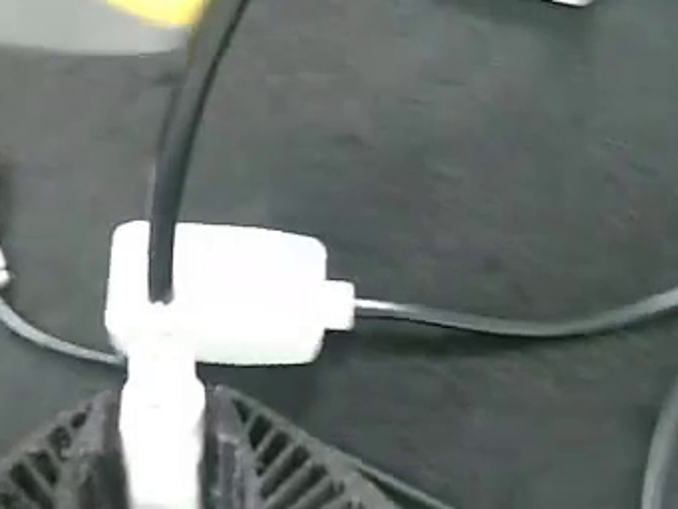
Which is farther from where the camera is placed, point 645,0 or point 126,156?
point 645,0

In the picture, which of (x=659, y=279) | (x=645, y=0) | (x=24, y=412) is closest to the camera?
(x=24, y=412)

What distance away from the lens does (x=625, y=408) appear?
22.6 centimetres

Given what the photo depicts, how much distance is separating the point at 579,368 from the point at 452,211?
0.166 feet

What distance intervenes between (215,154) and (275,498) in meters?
0.15

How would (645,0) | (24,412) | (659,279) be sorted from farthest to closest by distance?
1. (645,0)
2. (659,279)
3. (24,412)

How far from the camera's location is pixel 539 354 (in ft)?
0.75

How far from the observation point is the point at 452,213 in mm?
243

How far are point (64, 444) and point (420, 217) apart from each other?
0.467 feet

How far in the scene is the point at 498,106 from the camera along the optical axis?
258mm

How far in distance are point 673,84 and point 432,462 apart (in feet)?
0.42

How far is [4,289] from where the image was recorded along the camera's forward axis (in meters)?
0.22

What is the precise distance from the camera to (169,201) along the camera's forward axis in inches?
4.76

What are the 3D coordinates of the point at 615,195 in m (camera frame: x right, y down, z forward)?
(0.072, -0.015, 0.250)

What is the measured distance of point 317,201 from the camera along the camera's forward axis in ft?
0.79

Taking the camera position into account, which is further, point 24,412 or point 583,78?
point 583,78

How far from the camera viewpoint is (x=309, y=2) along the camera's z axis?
267mm

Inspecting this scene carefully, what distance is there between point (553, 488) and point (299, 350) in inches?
2.63

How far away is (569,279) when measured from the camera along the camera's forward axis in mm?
239

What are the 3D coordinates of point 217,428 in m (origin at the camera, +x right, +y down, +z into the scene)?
(-0.017, 0.024, 0.124)

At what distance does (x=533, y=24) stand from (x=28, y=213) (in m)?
0.15

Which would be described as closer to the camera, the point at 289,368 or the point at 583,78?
the point at 289,368

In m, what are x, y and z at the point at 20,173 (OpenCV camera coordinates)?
(-0.085, -0.022, 0.236)
